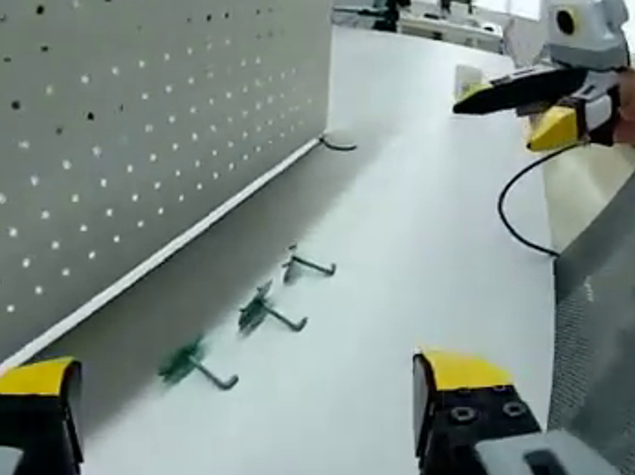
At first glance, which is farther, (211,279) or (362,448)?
(211,279)

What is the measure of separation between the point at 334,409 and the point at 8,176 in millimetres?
253

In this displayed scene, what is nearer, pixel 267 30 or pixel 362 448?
pixel 362 448

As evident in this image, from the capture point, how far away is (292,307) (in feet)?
1.02

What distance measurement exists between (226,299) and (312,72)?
33.2cm

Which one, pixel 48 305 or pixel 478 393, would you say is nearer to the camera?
pixel 478 393

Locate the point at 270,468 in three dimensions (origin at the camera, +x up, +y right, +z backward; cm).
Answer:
(-14.0, -2.1, -20.3)

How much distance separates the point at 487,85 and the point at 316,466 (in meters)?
0.35

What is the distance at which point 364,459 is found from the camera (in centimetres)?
21.3

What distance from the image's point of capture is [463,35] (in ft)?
10.28

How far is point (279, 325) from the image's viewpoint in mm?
296

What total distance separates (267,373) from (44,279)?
17.0 centimetres

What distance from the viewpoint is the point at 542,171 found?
1.860 feet

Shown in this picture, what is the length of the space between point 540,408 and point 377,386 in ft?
0.44

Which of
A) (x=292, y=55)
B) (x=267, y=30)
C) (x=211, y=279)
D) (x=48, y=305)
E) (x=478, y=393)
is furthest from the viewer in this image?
(x=292, y=55)

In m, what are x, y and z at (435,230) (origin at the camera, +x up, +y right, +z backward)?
(0.005, 0.131, -0.415)

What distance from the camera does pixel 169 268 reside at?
331 mm

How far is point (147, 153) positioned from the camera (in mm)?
275

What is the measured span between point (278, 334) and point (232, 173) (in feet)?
0.62

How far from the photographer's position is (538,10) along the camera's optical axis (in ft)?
13.92

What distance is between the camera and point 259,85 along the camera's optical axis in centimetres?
38.6

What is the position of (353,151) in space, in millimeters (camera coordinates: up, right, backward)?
(125, 54, -561)

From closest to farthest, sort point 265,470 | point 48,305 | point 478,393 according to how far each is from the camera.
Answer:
point 478,393 → point 265,470 → point 48,305
